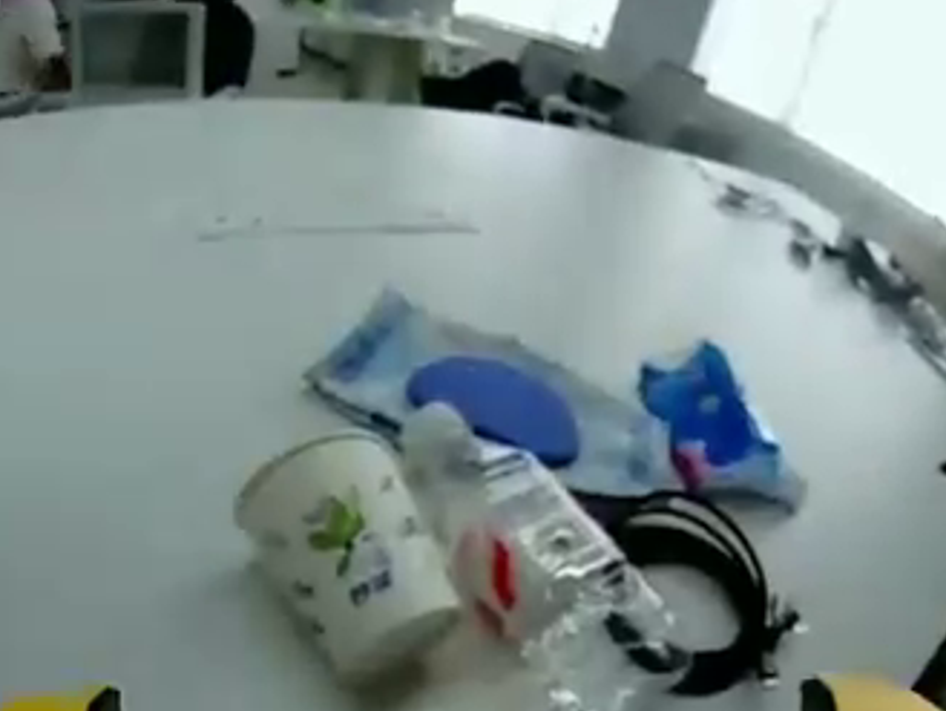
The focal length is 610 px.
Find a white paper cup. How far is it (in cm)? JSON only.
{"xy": [329, 513], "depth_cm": 22.0}
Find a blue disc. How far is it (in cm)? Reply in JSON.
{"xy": [507, 407], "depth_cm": 37.3}
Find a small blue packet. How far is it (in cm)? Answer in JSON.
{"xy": [723, 450], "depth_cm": 37.9}
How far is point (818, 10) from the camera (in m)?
1.72
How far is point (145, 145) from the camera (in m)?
0.66
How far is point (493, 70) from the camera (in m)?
2.37
